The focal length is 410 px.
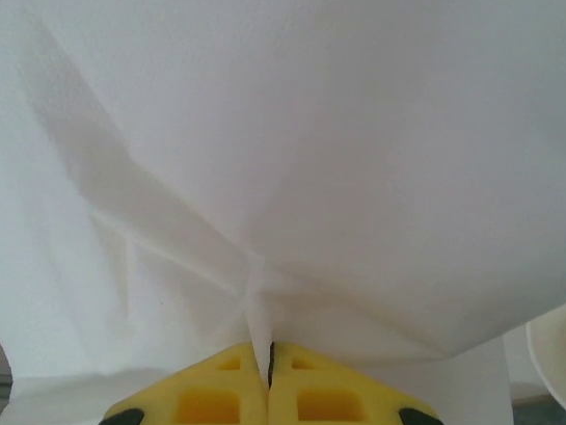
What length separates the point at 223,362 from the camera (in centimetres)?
8.0

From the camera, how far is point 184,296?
0.112 meters

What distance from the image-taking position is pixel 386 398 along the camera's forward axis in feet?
0.220

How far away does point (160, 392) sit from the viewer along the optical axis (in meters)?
0.068

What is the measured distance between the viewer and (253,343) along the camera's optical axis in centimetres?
8.8

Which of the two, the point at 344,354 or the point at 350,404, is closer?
the point at 350,404

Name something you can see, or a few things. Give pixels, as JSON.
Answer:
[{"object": "white napkin", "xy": [297, 152]}]

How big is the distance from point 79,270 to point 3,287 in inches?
1.25

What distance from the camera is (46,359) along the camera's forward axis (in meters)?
0.127

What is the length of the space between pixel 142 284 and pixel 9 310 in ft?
0.172

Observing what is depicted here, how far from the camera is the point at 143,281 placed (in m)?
0.114

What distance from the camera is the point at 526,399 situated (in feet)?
1.033

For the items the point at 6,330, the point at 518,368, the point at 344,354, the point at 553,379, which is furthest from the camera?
the point at 518,368

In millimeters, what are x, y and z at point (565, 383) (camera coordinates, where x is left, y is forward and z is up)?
(-137, 201, -83)

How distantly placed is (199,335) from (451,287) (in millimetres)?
75

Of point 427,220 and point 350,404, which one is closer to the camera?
point 350,404

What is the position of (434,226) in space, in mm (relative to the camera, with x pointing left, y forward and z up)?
(-45, 123, -4)
